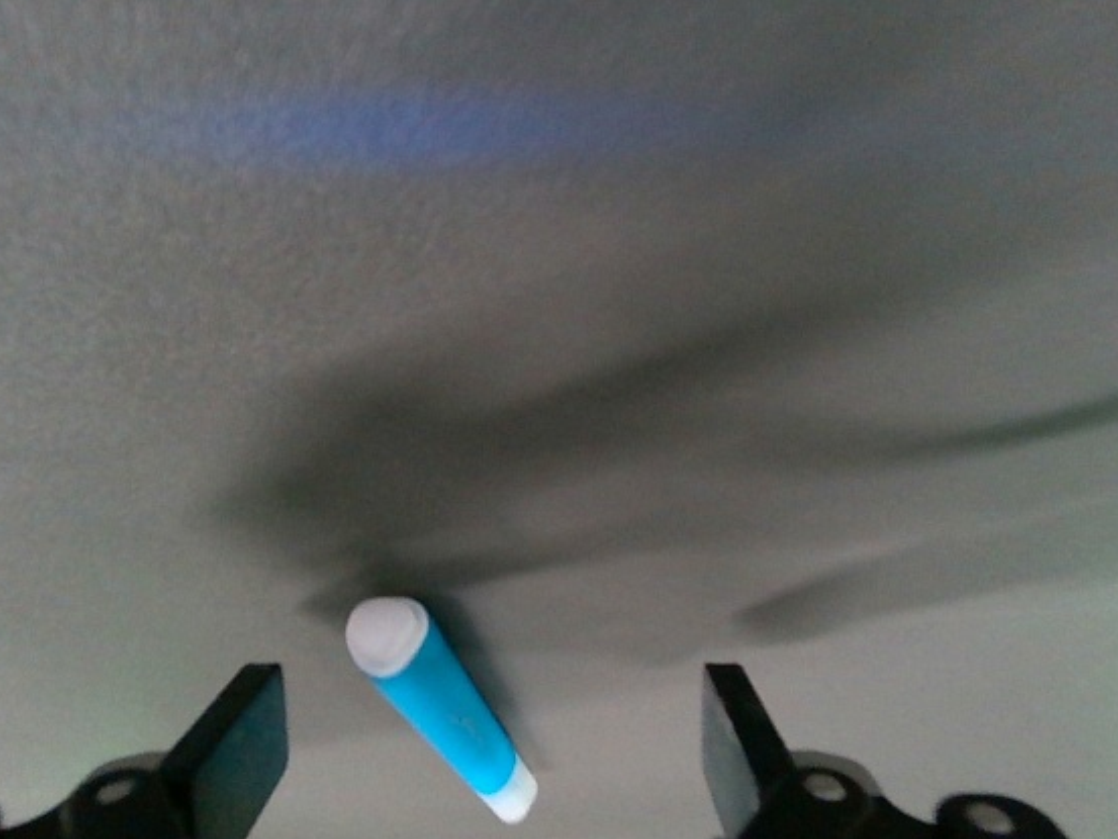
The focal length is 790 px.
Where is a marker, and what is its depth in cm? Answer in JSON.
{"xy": [399, 649], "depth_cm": 12.9}
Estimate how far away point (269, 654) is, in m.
0.160
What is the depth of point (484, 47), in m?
0.062
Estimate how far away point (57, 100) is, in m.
0.066
